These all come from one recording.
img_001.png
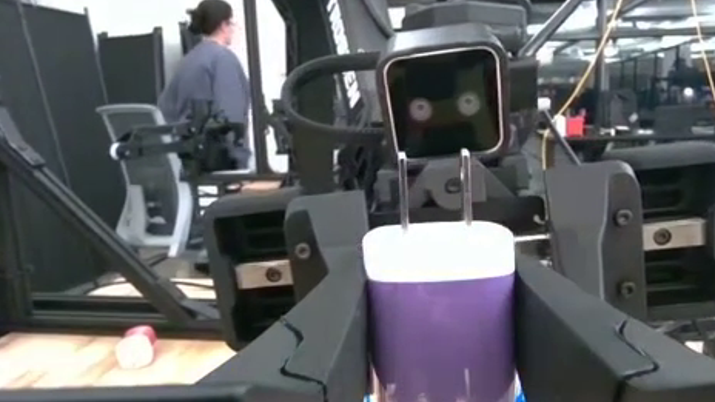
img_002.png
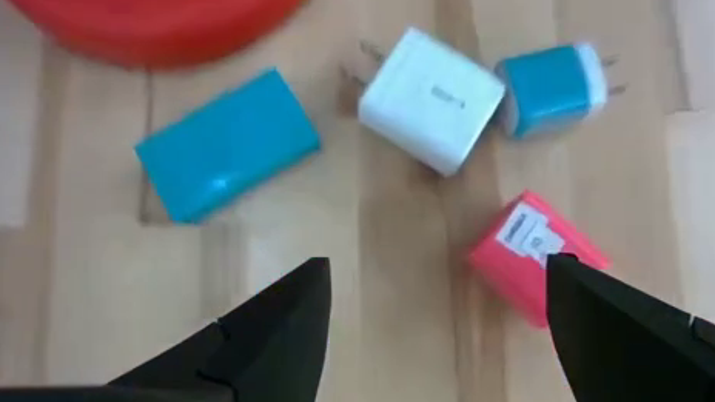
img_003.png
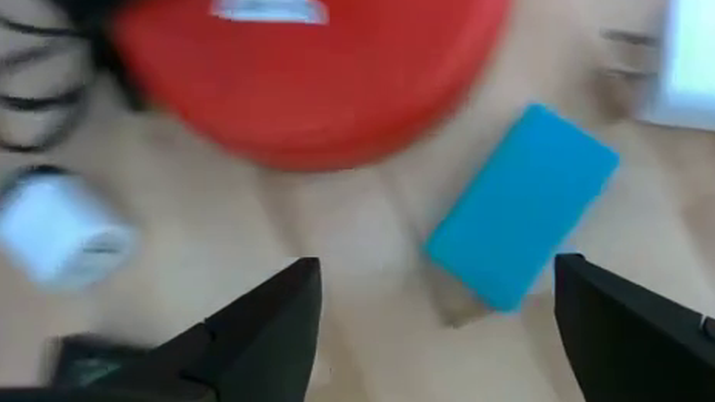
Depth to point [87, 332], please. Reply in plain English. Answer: Approximately 20.2 centimeters.
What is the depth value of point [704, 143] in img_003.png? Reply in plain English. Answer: Depth: 17.2 centimeters.
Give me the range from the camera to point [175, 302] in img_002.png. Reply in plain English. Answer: Maybe 21.3 centimeters.
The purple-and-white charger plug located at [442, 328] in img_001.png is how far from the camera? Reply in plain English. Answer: The depth is 9.2 centimeters.
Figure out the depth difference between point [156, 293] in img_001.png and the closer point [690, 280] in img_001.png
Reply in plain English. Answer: Point [156, 293] in img_001.png is 40.6 centimeters farther back.
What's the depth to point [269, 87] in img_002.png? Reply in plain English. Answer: I'd say 20.7 centimeters.
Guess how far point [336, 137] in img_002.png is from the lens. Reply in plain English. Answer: Close to 22.2 centimeters.
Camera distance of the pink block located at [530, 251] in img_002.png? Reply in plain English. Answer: That's 17.9 centimeters.
